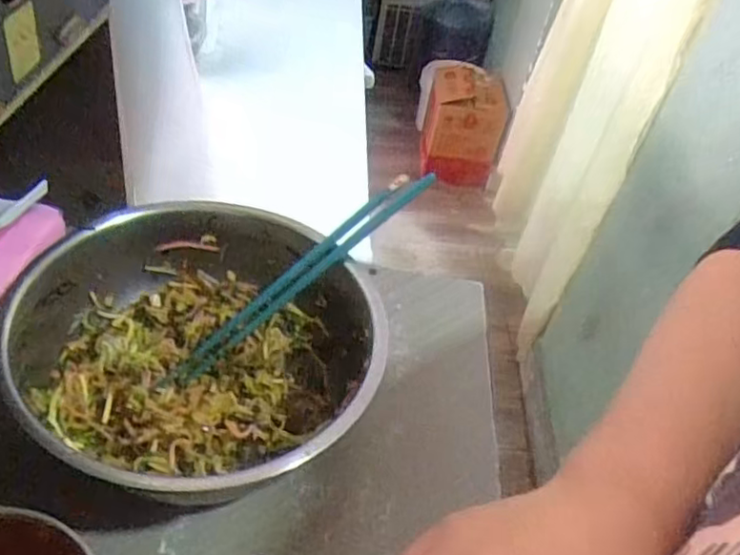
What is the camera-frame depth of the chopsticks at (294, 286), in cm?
43.6
